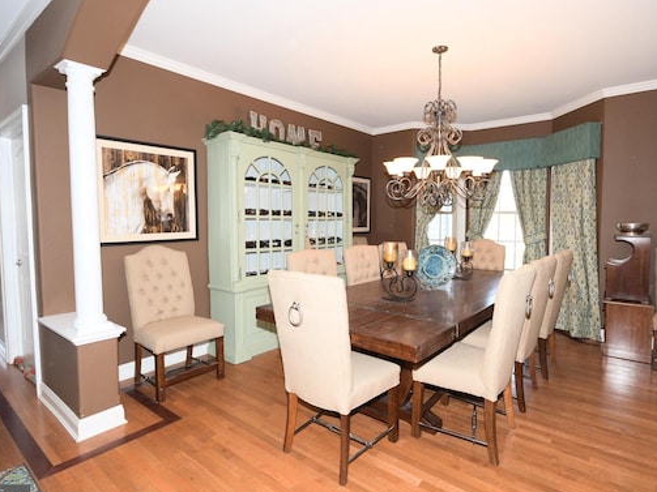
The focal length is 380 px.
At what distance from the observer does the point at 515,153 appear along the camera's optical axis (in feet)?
15.3

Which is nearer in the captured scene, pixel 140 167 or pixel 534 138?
pixel 140 167

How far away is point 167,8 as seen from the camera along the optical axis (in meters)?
2.50

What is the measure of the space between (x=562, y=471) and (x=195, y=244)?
3.23 m

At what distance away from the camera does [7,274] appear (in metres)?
3.61

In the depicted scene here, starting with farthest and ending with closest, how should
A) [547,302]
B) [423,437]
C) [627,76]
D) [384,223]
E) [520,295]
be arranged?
[384,223] > [627,76] > [547,302] > [423,437] > [520,295]

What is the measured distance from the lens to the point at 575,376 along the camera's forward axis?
10.3ft

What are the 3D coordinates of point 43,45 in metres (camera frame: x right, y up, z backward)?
(-1.74, 1.24, -2.47)

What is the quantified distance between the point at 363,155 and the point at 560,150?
254 cm

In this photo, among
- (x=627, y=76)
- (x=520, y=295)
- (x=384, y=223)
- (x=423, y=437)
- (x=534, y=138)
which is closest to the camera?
(x=520, y=295)

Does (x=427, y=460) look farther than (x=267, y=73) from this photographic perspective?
No

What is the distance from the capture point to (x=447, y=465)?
2.09 meters

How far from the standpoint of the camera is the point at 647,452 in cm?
211

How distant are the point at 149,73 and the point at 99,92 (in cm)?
43

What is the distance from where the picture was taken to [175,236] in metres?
3.52

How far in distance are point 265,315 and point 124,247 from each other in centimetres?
160

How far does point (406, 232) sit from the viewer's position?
17.5 feet

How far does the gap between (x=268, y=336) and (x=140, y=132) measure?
2.15m

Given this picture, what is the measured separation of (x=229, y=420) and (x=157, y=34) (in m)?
2.78

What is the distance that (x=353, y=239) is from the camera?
5.28 meters

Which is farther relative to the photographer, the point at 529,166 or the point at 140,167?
the point at 529,166

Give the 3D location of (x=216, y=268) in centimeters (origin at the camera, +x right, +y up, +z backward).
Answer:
(-103, -20, -366)

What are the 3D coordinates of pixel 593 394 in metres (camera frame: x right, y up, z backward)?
(2.04, -1.14, -2.82)
